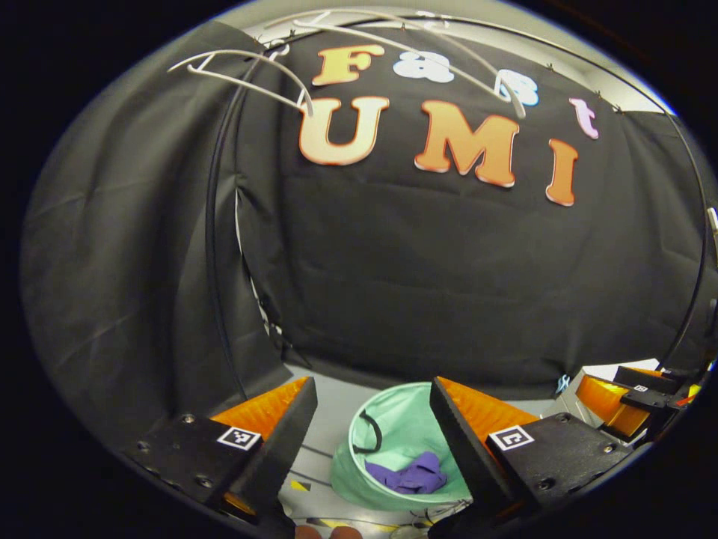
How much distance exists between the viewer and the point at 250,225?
813mm

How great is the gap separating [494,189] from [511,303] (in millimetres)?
464

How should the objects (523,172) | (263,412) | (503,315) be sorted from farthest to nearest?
(503,315) > (523,172) > (263,412)

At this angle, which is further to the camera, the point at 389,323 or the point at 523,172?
the point at 389,323

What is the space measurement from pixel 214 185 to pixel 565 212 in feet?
3.208

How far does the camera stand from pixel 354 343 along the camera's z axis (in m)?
0.929

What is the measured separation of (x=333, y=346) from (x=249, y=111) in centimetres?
114.4

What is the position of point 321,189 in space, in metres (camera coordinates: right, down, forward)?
(-0.127, -0.305, 0.753)

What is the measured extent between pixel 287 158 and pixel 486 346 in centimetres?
110.5

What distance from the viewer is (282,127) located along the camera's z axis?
70.1 cm

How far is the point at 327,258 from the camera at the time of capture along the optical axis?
830 mm

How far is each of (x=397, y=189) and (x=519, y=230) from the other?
17.29 inches

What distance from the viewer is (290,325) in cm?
99.7

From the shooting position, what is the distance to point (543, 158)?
557 mm

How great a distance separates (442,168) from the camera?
655 mm

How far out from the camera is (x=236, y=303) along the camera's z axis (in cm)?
82.7

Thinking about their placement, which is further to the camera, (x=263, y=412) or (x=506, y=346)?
(x=506, y=346)

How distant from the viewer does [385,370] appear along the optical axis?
951mm

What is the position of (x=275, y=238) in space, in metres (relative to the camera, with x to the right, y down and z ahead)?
(-0.319, -0.134, 0.868)

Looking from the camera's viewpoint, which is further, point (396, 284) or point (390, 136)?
point (396, 284)

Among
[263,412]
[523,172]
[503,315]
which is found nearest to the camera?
[263,412]

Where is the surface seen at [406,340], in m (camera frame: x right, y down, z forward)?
(0.181, 0.314, 0.873)

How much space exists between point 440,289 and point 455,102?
74.5cm
